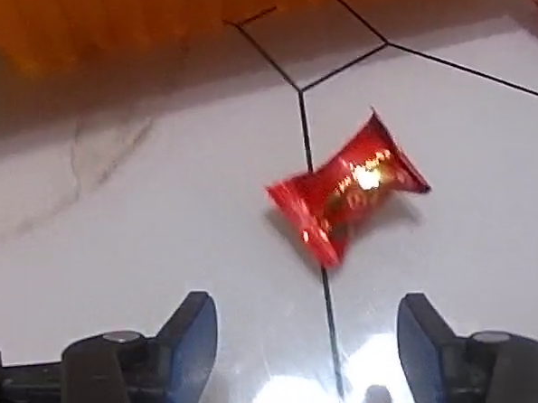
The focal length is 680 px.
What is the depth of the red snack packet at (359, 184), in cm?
22.5
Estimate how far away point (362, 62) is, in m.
0.27
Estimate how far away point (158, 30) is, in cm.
26.6
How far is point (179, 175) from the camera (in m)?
0.24
